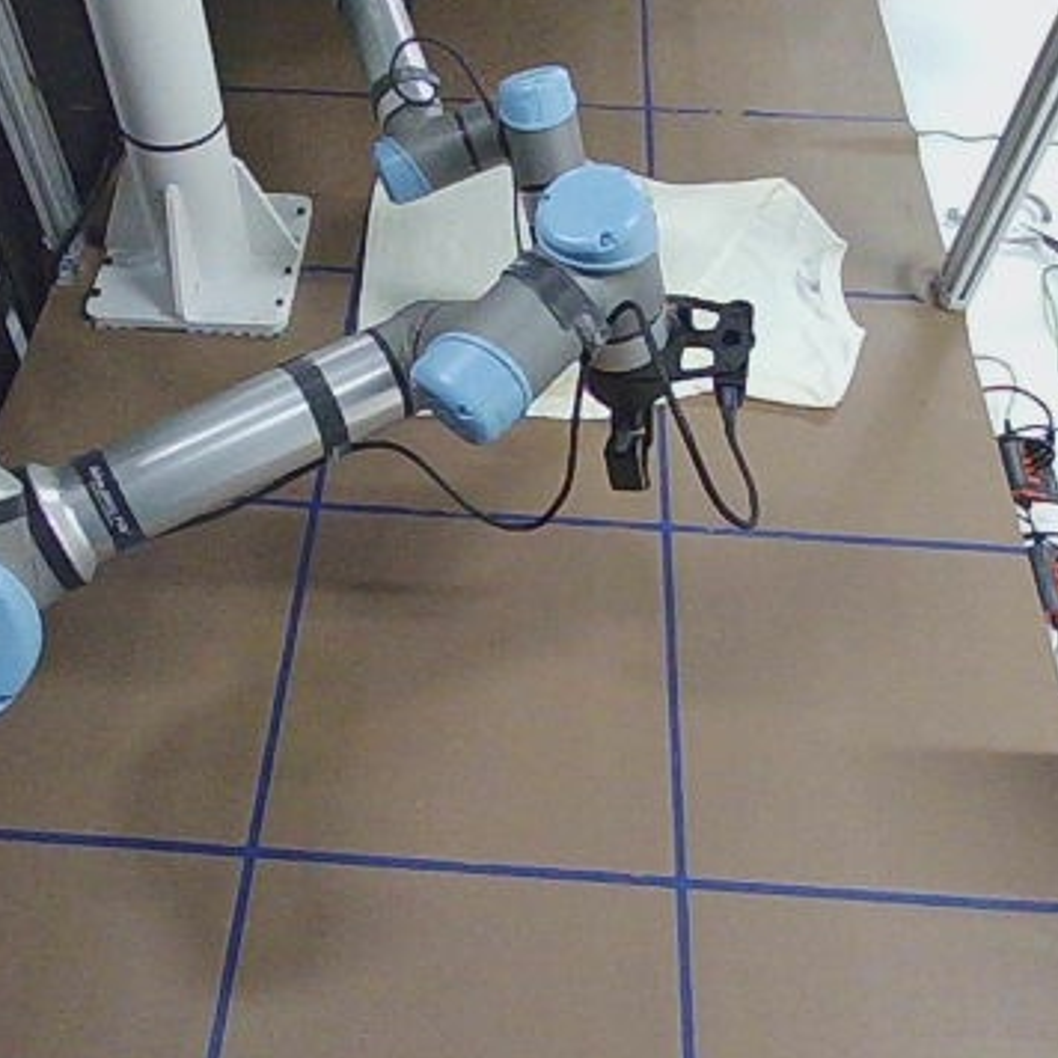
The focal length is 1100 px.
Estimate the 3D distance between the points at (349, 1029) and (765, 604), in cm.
60.0
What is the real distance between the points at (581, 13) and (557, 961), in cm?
155.3
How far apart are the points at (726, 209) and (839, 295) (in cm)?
21.3
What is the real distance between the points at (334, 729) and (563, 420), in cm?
47.6
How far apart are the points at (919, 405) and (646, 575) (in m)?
0.44
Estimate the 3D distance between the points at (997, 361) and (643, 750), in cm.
84.7
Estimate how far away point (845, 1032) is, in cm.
93.0
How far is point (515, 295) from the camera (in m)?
0.71
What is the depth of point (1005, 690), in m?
1.12
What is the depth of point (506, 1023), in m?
0.94
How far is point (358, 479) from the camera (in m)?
1.27
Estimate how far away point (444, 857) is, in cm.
101.6
